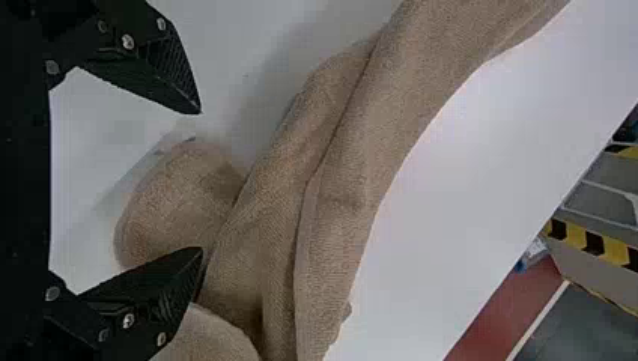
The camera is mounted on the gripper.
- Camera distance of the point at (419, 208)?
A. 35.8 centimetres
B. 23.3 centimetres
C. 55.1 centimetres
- A
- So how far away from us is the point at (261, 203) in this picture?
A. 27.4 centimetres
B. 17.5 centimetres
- A
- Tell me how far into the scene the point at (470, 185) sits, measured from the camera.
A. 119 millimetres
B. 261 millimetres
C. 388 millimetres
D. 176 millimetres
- C
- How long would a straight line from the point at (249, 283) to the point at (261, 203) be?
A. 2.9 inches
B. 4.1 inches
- A
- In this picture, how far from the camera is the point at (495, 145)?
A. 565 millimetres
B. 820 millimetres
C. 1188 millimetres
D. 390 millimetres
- D
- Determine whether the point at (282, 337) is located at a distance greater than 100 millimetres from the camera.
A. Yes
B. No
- A
